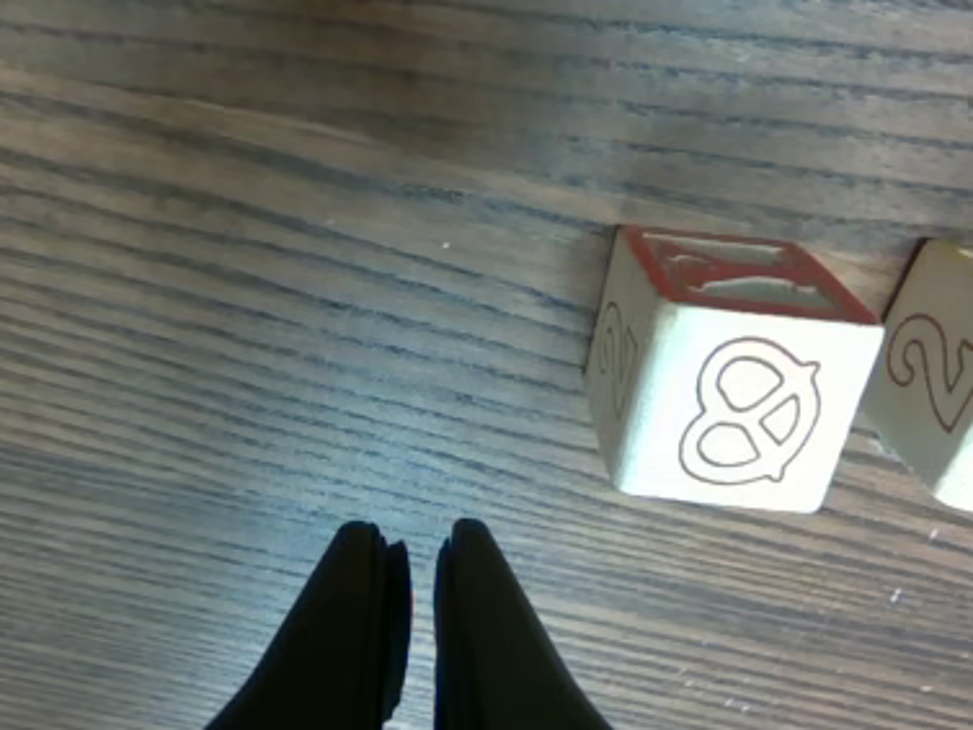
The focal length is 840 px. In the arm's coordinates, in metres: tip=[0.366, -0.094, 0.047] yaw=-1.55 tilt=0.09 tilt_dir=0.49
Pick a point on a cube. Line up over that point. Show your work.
Cube: at (736, 339)
Going straight down, the gripper lands at: (400, 350)
Error right in the image ~ 0.045 m
Error up in the image ~ 0.019 m
Image right, in the arm's axes = (cos(yaw), sin(yaw)) = (cos(-1.55), sin(-1.55)) = (0.021, -1.000)
Image up, in the arm's axes = (-sin(yaw), cos(yaw)) = (1.000, 0.021)
Move = error right * image right + error up * image up = 0.045 * (0.021, -1.000) + 0.019 * (1.000, 0.021) = (0.020, -0.045) m
Target = tip + move = (0.366, -0.094) + (0.020, -0.045) = (0.386, -0.139) m
Length of the move = sqrt(0.020**2 + (-0.045)**2) = 0.049 m
Already lined up (within 0.02 m)? 0.049 >= 0.02, so no
